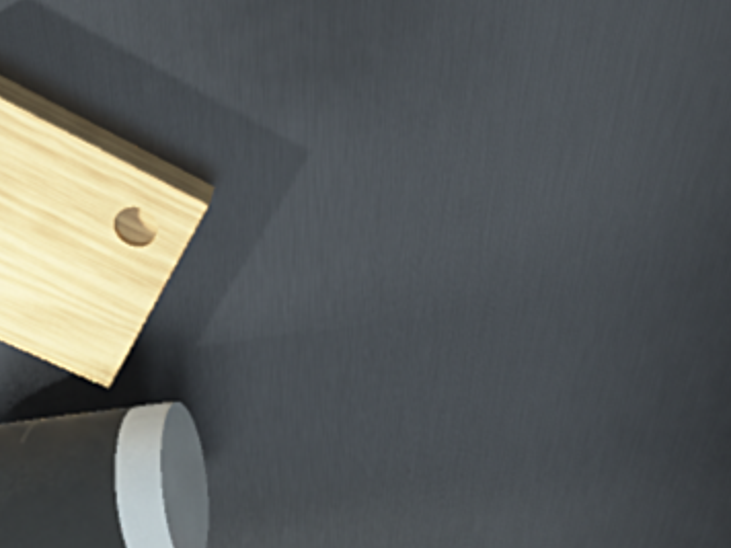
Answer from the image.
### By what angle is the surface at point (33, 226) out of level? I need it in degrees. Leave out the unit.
0

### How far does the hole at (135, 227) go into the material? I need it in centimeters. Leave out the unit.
0.4

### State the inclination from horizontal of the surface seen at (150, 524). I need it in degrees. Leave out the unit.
20

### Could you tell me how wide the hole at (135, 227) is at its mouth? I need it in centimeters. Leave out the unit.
1.4

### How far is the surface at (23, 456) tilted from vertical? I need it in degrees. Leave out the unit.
16

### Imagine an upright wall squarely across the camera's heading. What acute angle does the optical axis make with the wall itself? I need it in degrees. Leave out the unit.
29

